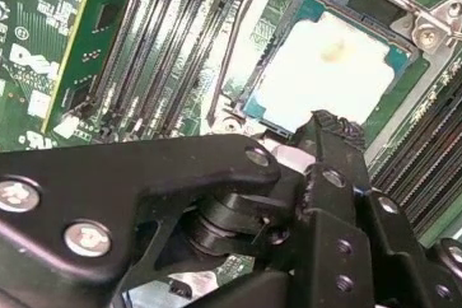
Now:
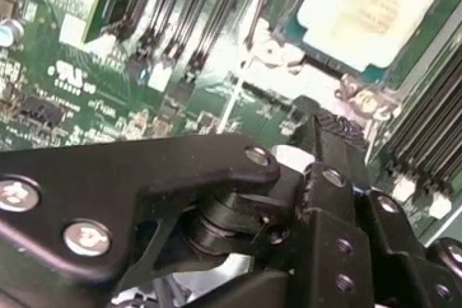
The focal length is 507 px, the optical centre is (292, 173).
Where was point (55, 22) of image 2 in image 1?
[23, 96]
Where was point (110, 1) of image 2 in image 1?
[69, 92]
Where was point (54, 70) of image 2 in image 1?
[24, 139]
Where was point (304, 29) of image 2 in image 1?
[264, 109]
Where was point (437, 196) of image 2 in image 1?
hidden
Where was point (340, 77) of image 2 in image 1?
hidden
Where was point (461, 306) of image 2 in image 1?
on the gripper
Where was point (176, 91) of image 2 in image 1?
hidden
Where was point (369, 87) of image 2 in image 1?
hidden
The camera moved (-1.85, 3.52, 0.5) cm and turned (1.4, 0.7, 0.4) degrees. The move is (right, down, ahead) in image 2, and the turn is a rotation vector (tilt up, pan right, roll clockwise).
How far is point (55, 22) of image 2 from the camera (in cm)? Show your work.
Same point in image 1: (23, 96)
Lens distortion: small
With the camera's turn undone = (23, 96) rotated by (-1.4, -0.7, -0.4) degrees = (15, 110)
Parallax in y = 110 - 22 = 88 px
Pixels from centre = 110 - 173 = -63 px
Depth = (focal length · move down - pixels from centre · move ahead) / parallax = (507 · 3.52 - (-63) · 0.5) / 88 = (1784.64 - (-31.5)) / 88 = 1816.14 / 88 = 20.6 cm
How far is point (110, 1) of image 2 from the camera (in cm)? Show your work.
Same point in image 1: (69, 92)
Lens distortion: small
With the camera's turn undone = (69, 92) rotated by (-1.4, -0.7, -0.4) degrees = (62, 106)
Parallax in y = 106 - 1 = 105 px
Pixels from centre = 106 - 173 = -67 px
Depth = (focal length · move down - pixels from centre · move ahead) / parallax = (507 · 3.52 - (-67) · 0.5) / 105 = (1784.64 - (-33.5)) / 105 = 1818.14 / 105 = 17.3 cm
